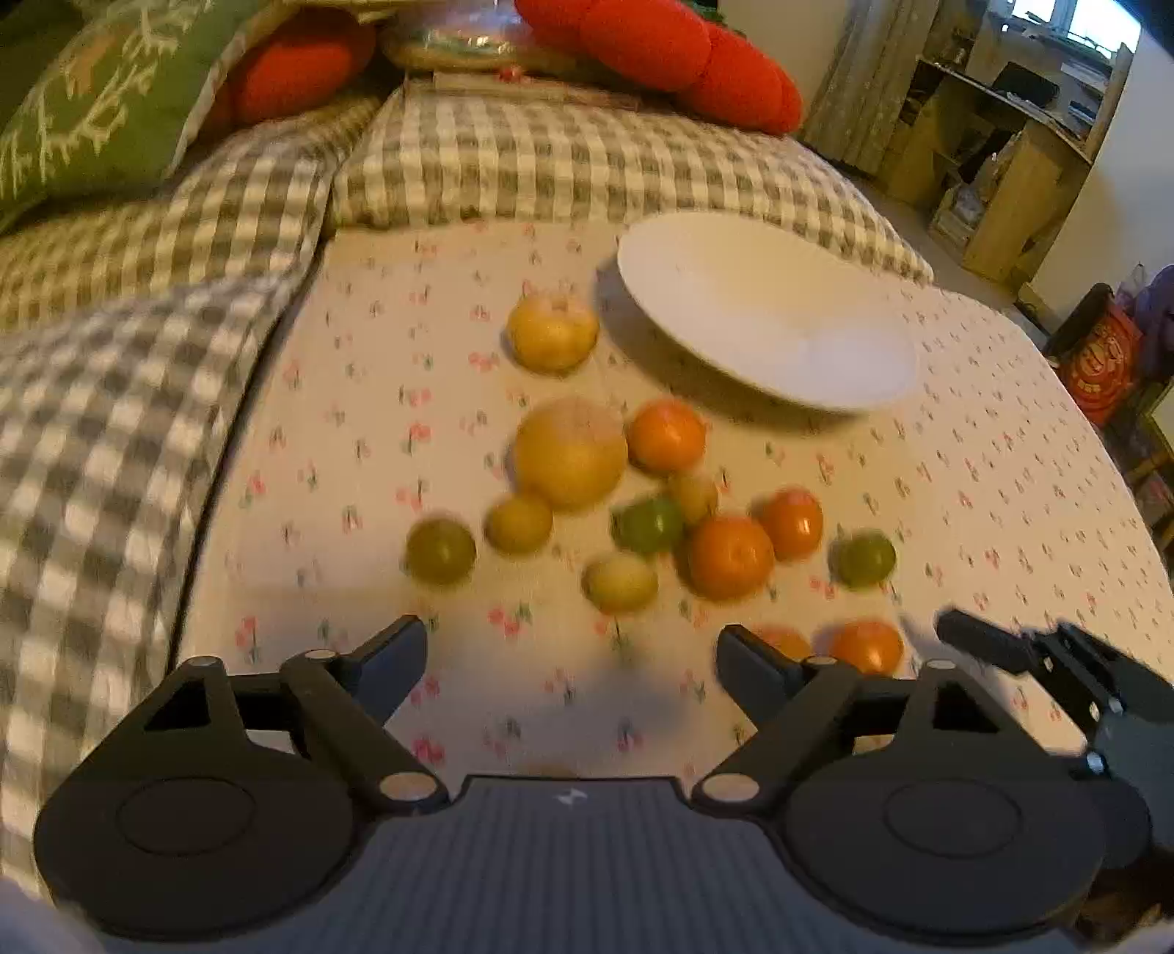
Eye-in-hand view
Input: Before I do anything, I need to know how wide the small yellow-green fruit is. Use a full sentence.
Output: The real width of the small yellow-green fruit is roughly 3.1 centimetres.
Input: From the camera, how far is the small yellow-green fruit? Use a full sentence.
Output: In camera coordinates, the small yellow-green fruit has a depth of 21.8 centimetres.
